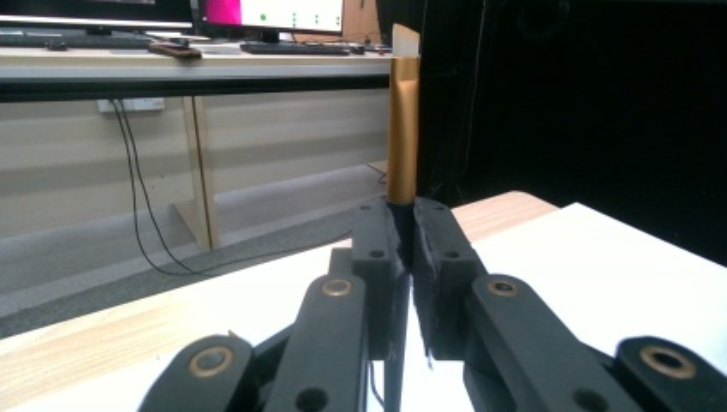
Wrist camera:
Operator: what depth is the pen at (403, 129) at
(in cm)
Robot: 9.7
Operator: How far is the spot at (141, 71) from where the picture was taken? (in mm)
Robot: 988
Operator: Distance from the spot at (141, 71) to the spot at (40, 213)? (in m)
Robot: 0.548
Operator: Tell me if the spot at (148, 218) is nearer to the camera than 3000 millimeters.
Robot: Yes.
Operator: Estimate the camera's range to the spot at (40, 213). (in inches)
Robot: 43.4
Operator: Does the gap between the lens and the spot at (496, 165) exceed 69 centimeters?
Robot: Yes.
